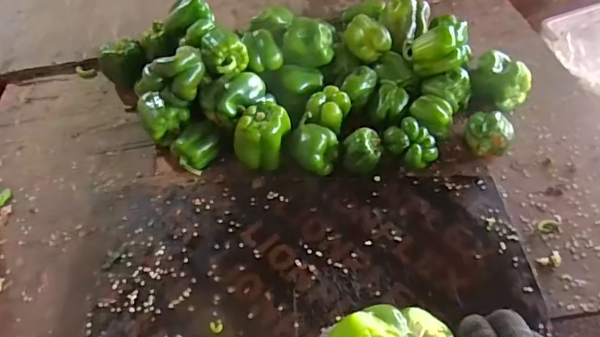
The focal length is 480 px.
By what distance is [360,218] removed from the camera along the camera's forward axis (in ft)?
2.110

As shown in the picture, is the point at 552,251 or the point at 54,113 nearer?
the point at 552,251

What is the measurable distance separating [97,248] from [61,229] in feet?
0.261

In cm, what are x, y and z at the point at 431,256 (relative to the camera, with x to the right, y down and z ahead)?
(17.0, 11.4, 61.7)

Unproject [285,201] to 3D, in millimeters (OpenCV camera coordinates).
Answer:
(-21, 46, 675)

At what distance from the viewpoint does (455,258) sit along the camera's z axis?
60.8 cm

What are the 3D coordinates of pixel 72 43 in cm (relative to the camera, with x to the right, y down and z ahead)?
(-45.3, -24.9, 95.2)

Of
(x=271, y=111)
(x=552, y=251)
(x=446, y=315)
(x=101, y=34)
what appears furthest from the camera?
(x=101, y=34)

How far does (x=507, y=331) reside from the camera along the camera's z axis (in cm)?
33.4

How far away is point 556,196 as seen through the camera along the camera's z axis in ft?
2.179

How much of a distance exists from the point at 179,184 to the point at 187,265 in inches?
5.29

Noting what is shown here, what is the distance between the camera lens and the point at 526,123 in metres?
0.755

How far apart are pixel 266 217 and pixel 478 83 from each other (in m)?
0.411

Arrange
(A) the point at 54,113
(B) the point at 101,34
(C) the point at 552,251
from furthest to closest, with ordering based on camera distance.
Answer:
(B) the point at 101,34 > (A) the point at 54,113 > (C) the point at 552,251

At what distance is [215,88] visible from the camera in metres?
0.706

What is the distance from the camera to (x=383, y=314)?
34.9cm

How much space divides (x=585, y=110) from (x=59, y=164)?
2.796 ft

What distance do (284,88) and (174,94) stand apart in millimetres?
171

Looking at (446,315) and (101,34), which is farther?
(101,34)

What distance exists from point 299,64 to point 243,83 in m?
0.108

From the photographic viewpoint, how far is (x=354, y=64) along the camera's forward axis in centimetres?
79.4

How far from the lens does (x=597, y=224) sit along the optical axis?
63.7cm

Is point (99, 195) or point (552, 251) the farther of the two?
point (99, 195)
